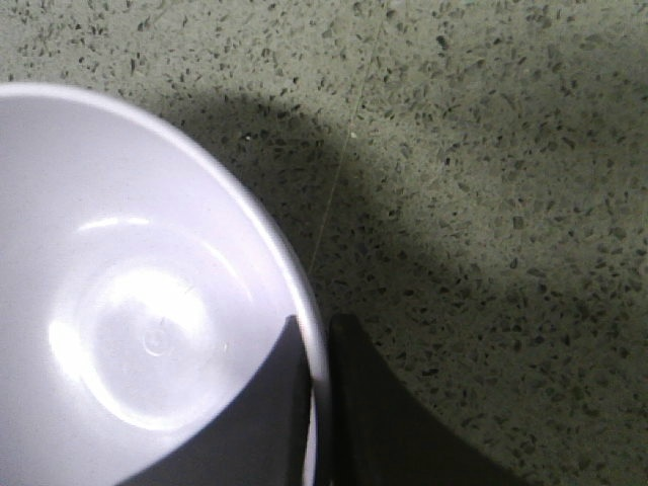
Prompt: Depth-wise, the spot at (515,80) or the spot at (292,373): which comes first?
Response: the spot at (292,373)

Prompt: Depth-wise, the spot at (110,439) or the bowl at (133,305): which comes first?
Response: the spot at (110,439)

Prompt: Depth-wise, the spot at (632,369) or the spot at (51,352): which comes first?
Response: the spot at (632,369)

Prompt: In this picture, how far from the camera is the spot at (380,198)? Round it. Spell it out.
Response: fourteen centimetres

Prompt: Taking depth into account, what's the distance between the spot at (632,369) and the bowl at (133,305)? Round it. Spell it out.
Response: fourteen centimetres

Prompt: If you measured straight from the spot at (515,80) to the spot at (451,240) with a ruler, what would you get? Round it. Spell it out.
Response: five centimetres

Prompt: Camera distance of the spot at (451,240)? Round it. Spell it out.
Response: fourteen centimetres

